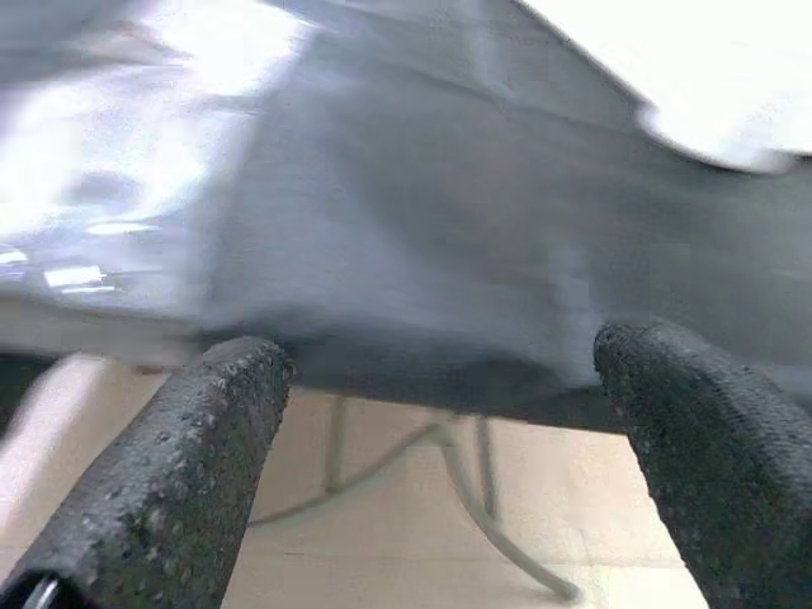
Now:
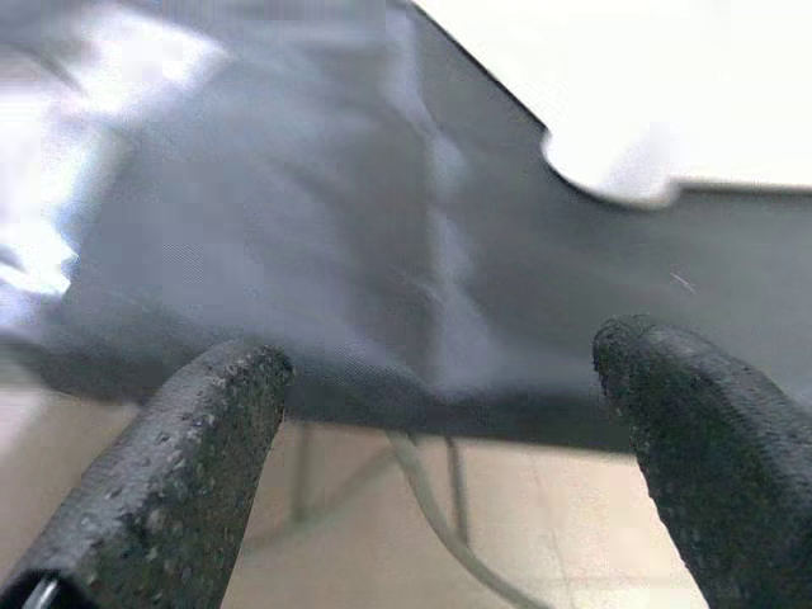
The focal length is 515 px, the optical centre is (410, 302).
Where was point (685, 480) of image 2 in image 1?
on the gripper
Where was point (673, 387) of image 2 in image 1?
on the gripper
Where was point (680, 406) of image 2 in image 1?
on the gripper
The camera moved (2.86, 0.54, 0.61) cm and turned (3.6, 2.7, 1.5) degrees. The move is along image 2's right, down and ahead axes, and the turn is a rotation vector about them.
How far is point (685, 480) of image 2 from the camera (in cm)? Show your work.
Match in image 1: it moves with the camera, so can't triangulate
Depth ≈ 7.3 cm
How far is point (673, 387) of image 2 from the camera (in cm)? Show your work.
Match in image 1: it moves with the camera, so can't triangulate
Depth ≈ 7.7 cm
